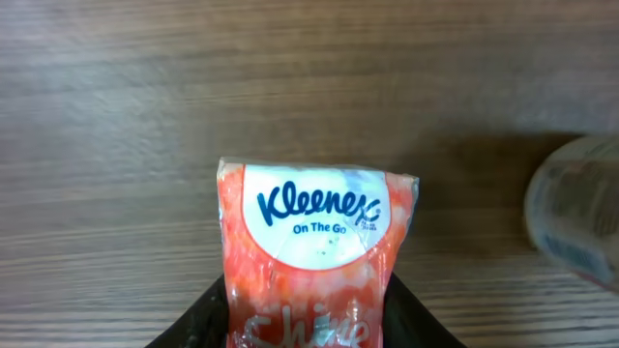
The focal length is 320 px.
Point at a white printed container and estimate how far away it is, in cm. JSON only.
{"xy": [573, 193], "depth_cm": 12.2}
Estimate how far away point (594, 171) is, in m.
0.12
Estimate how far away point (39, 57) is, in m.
0.14
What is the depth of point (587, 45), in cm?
14.6
